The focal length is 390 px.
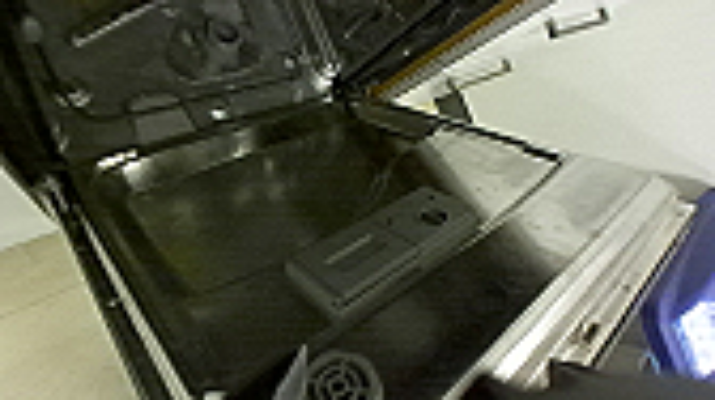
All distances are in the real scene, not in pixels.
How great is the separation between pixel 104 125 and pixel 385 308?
0.611 m

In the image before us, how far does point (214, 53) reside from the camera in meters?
0.791

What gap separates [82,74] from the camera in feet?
2.170

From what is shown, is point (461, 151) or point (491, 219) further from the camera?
point (461, 151)

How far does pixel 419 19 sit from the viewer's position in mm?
666

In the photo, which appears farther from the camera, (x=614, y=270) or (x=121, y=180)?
(x=121, y=180)

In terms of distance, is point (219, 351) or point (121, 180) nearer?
point (219, 351)

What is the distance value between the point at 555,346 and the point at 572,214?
0.548 feet

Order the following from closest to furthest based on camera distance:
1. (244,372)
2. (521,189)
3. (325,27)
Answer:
(244,372)
(521,189)
(325,27)

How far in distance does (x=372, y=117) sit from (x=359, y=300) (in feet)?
1.688

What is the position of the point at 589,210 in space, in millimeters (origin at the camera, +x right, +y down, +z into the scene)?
(250, 11, 416)

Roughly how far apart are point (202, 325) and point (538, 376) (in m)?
0.260

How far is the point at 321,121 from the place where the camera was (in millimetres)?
790

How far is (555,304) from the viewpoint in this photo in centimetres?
31.4

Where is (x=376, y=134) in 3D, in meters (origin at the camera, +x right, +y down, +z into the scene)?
(0.035, -0.122, 0.711)

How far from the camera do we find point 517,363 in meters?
0.276

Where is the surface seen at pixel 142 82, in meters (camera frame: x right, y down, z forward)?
(-0.393, -0.215, 0.706)

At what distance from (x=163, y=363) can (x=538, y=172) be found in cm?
46.7

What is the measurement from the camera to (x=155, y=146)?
668 millimetres

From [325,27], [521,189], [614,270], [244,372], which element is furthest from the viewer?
[325,27]

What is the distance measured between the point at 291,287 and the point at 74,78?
1.933 ft

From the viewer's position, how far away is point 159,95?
71.7 cm

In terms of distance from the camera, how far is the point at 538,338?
0.295 m
